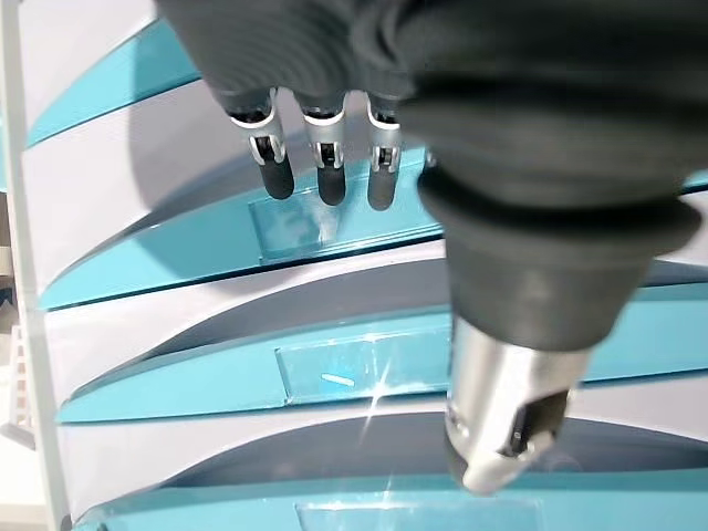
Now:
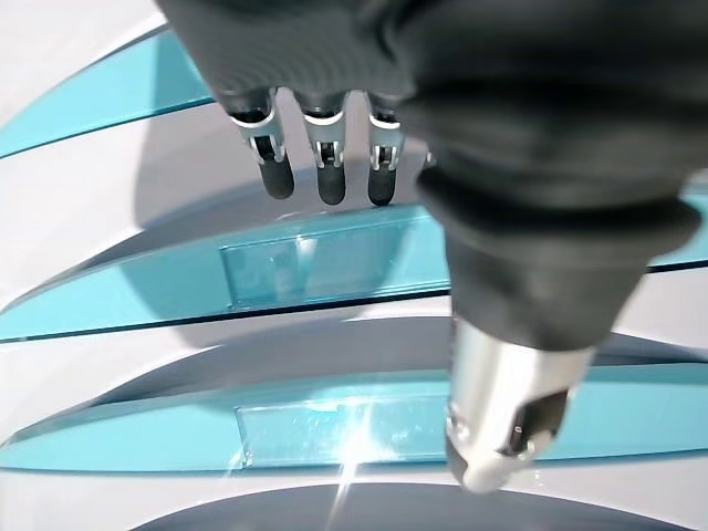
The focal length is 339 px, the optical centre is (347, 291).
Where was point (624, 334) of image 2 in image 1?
hidden
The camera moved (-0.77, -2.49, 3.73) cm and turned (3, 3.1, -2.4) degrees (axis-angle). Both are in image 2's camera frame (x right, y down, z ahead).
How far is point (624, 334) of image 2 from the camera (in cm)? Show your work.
In image 1: hidden, so can't triangulate
Depth by eye ≈ 13.9 cm
